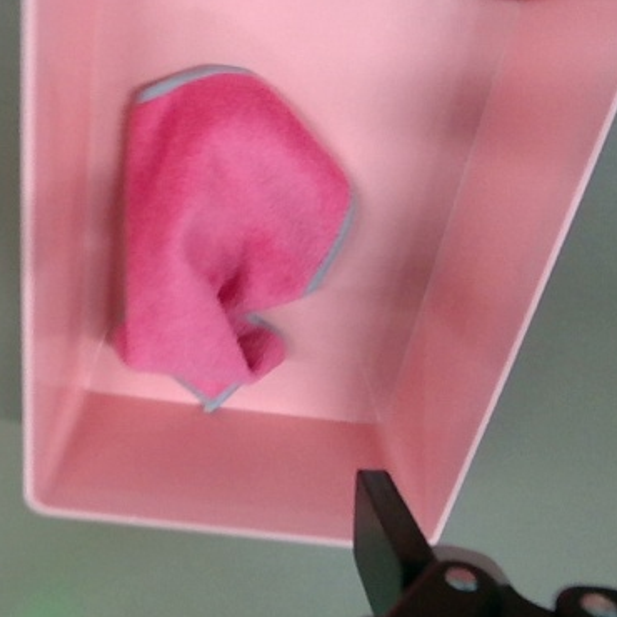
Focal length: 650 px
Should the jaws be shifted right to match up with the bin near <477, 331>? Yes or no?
Yes
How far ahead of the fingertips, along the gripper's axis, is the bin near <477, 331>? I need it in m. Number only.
0.192
